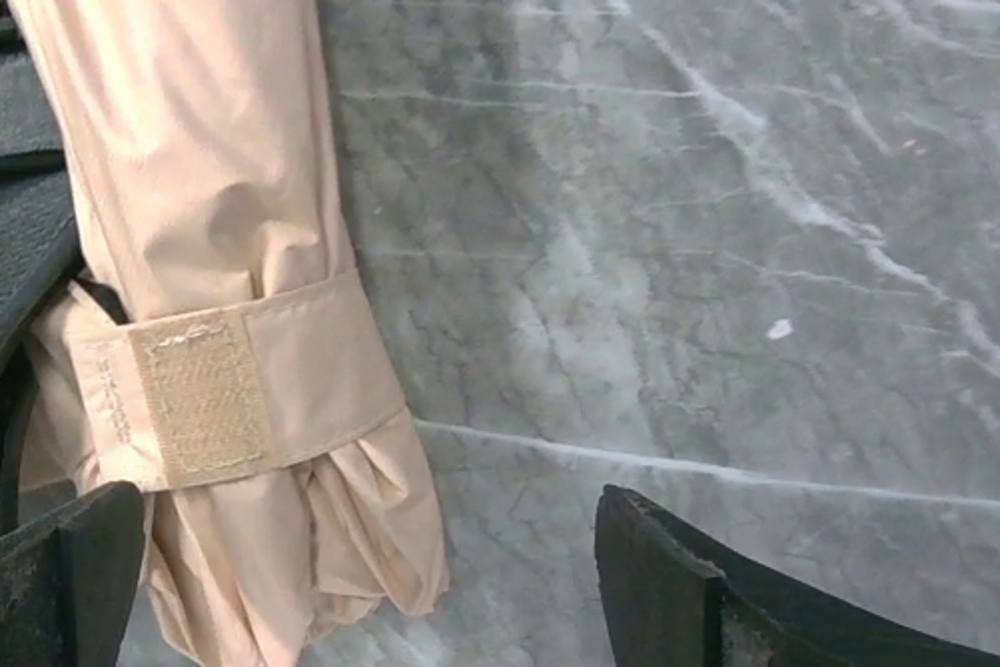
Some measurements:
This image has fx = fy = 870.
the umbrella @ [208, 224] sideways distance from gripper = left: 2.7 centimetres
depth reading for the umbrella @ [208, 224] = 14.5 centimetres
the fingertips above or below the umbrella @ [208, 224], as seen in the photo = below
